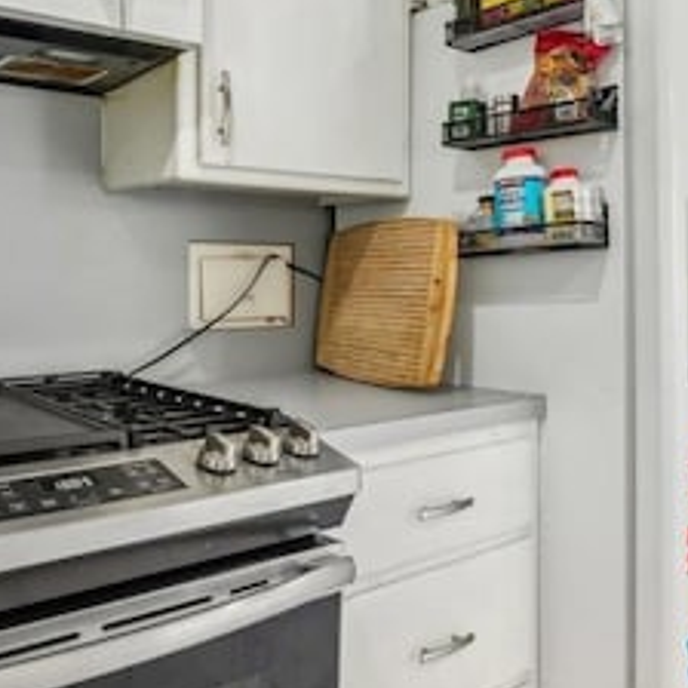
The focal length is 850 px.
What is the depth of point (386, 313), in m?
1.799
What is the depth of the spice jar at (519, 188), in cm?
162.0
